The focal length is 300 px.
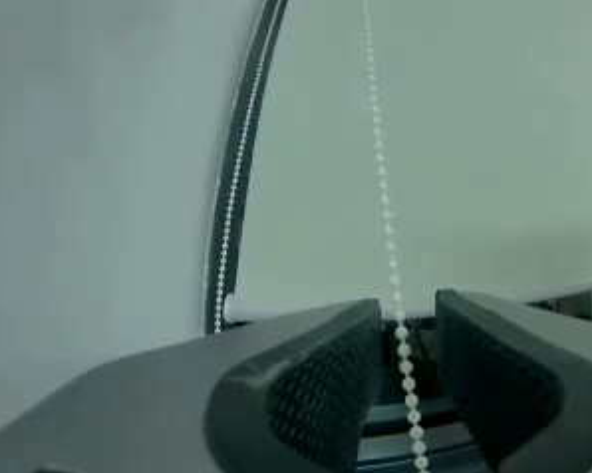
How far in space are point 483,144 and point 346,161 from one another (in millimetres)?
133

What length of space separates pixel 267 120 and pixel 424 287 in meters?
0.188

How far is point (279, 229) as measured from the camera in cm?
23.9

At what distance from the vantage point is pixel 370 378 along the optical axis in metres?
0.106

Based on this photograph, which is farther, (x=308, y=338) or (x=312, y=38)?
(x=312, y=38)

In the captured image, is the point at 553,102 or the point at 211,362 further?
the point at 553,102

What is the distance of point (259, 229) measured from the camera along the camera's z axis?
0.241 metres

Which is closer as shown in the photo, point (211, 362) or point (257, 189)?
point (211, 362)

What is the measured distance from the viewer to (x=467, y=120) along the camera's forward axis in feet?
0.761

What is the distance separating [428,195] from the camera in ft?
0.752

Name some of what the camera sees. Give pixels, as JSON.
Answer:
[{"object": "chain", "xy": [404, 348]}]

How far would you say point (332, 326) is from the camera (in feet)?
0.296

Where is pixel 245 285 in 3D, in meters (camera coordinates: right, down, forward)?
(-0.037, 0.036, 0.238)

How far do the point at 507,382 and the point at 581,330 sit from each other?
0.024 meters

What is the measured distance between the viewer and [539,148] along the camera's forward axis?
22.1cm

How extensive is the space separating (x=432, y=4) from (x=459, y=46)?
0.226 feet

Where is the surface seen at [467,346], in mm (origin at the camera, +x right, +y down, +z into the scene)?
(50, 37, 84)

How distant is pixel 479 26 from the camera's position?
241mm
